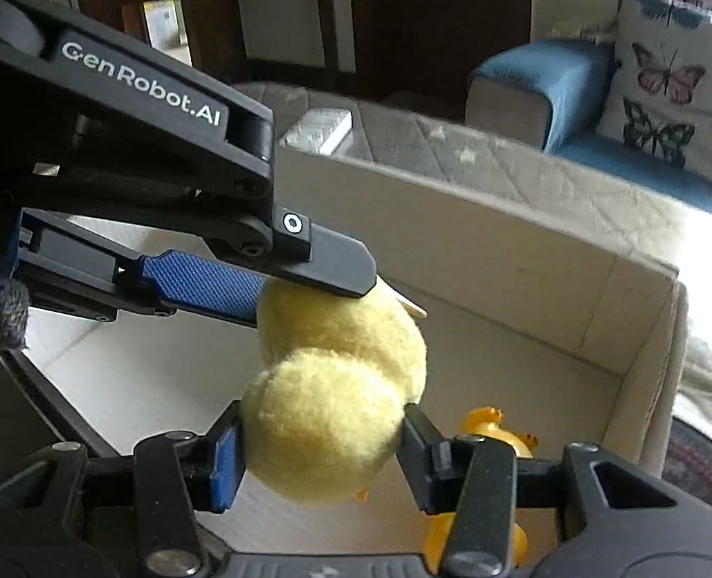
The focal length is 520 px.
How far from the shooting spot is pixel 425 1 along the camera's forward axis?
207.8 cm

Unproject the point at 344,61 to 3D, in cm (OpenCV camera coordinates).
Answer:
(-4.7, -112.1, 236.6)

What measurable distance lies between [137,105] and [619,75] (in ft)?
4.93

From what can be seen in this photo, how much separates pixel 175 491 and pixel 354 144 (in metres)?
0.42

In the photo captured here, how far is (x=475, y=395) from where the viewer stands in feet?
0.77

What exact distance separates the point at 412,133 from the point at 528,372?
304mm

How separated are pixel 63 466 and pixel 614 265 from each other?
215 millimetres

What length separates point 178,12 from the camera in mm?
3262

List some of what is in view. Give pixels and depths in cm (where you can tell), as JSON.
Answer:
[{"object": "yellow plastic toy", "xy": [494, 433]}, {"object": "box", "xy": [650, 343]}, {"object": "yellow plush duck", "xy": [335, 399], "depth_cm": 11.7}]

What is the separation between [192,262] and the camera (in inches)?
6.58

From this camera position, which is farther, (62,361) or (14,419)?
(62,361)

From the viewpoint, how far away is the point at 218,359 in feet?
0.84

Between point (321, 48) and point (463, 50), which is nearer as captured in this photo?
point (463, 50)

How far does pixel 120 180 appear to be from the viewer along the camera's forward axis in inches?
3.83

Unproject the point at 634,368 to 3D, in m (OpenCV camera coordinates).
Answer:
(0.132, 0.037, 0.214)

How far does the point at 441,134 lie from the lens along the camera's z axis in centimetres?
47.4

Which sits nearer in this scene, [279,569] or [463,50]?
[279,569]

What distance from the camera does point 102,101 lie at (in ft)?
0.24
